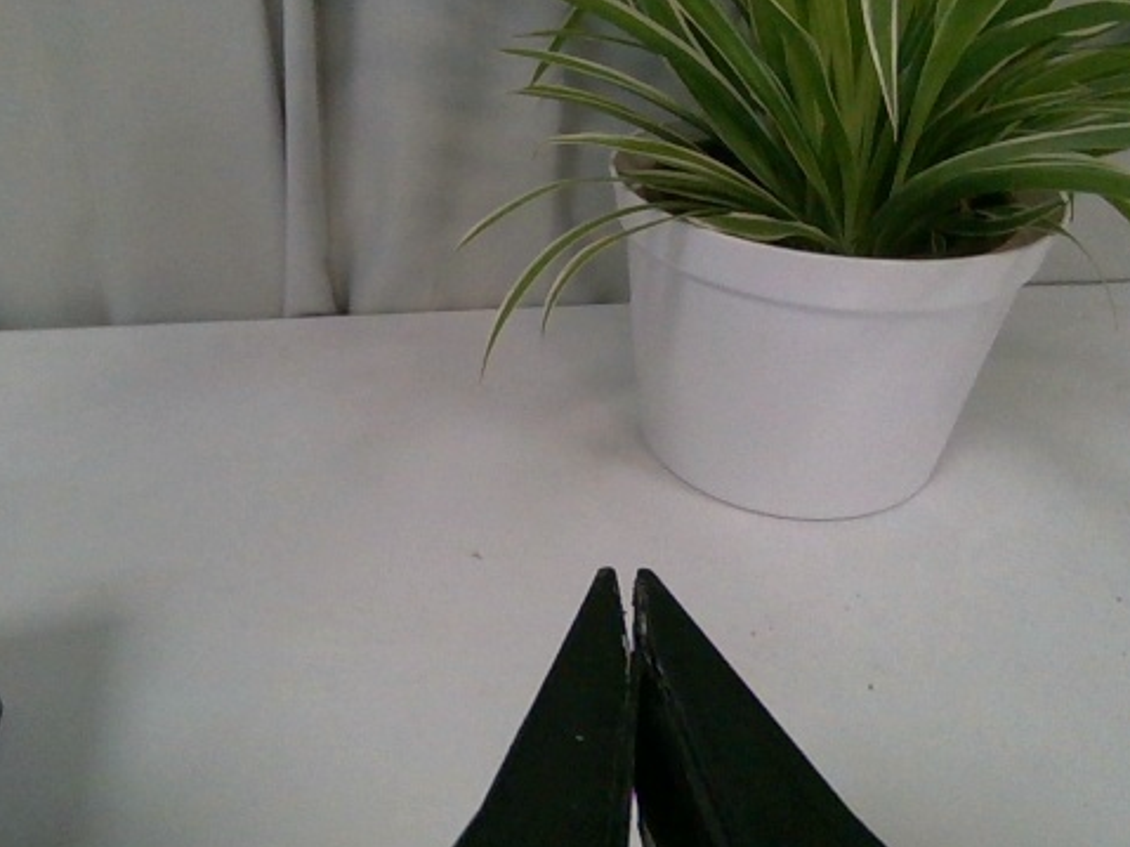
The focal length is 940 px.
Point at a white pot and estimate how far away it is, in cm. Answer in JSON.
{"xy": [819, 357], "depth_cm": 34.4}
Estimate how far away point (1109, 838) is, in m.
0.275
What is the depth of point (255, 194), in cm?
50.9
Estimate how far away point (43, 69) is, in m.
0.465
